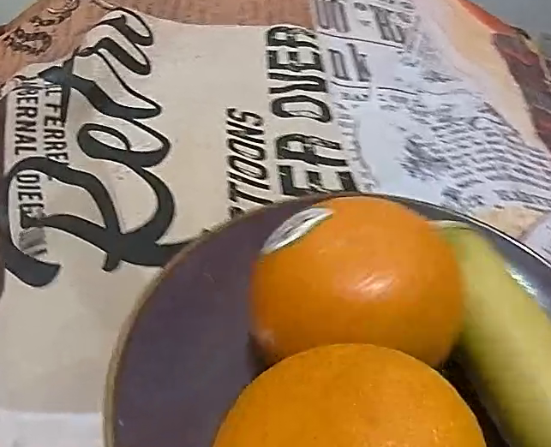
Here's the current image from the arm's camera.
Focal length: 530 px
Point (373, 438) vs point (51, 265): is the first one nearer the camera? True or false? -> true
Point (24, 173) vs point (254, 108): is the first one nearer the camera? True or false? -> true
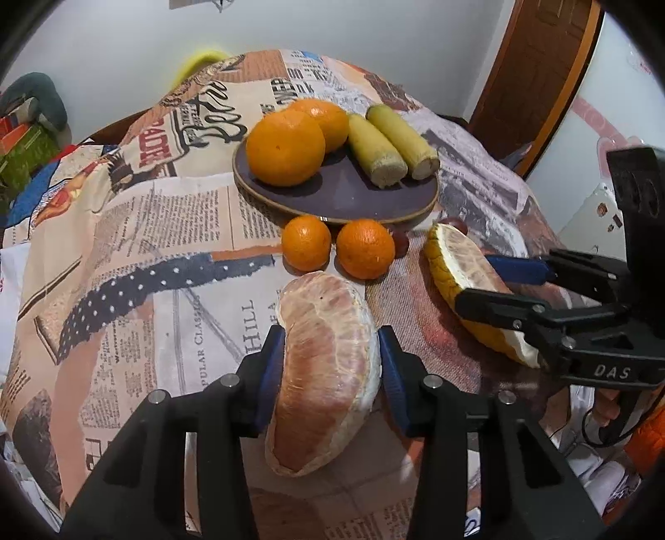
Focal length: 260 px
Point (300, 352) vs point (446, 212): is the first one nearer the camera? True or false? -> true
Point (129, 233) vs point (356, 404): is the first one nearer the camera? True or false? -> false
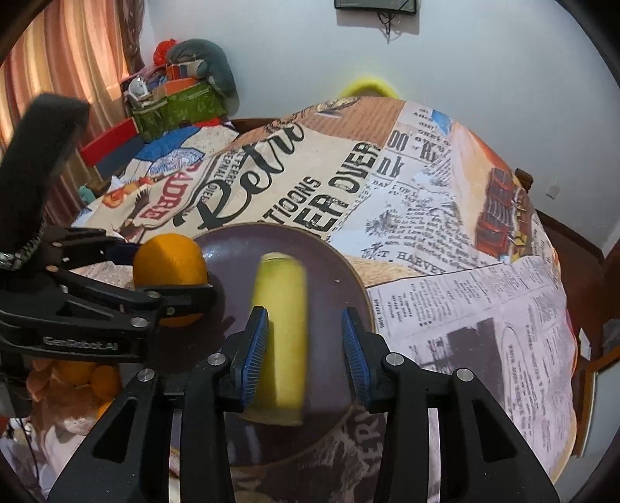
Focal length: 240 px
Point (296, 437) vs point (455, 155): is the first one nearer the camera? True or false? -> true
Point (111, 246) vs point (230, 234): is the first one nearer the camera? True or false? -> true
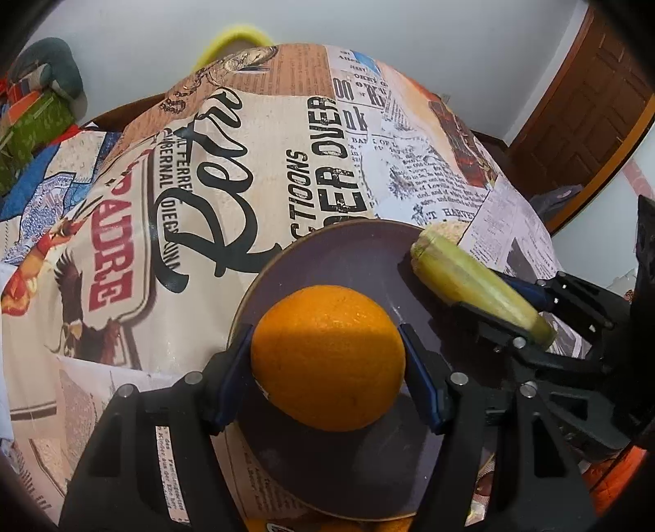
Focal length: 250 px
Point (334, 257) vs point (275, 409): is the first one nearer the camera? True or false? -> false
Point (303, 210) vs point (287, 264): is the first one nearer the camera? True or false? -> false
